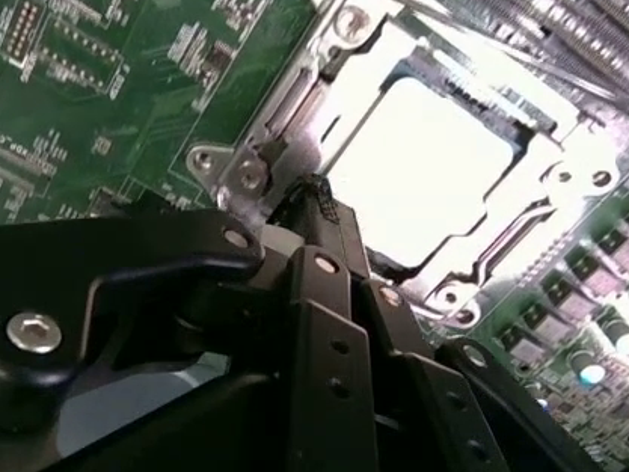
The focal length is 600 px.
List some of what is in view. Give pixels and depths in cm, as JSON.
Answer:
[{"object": "motherboard socket", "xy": [429, 162], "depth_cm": 15.9}]

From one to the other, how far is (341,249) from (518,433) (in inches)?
2.11

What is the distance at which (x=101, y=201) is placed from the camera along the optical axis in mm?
169

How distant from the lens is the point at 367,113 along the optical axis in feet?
0.50

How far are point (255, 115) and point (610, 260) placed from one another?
113mm

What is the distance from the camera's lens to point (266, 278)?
0.12 meters

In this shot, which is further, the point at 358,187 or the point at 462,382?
the point at 358,187

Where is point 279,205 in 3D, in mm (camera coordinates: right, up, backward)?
(-10, 8, -164)

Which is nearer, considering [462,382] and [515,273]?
[462,382]

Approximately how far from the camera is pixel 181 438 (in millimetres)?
73

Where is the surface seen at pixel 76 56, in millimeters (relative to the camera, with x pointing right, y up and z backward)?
(-61, 46, -150)

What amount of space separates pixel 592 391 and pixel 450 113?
0.12 metres

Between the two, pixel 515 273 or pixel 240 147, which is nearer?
pixel 240 147

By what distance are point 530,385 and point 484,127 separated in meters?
0.10

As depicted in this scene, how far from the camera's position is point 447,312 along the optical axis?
0.19m

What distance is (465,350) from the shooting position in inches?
4.91

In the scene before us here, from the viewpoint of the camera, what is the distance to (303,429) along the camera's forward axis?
7.3 cm

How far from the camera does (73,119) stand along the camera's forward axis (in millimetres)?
158
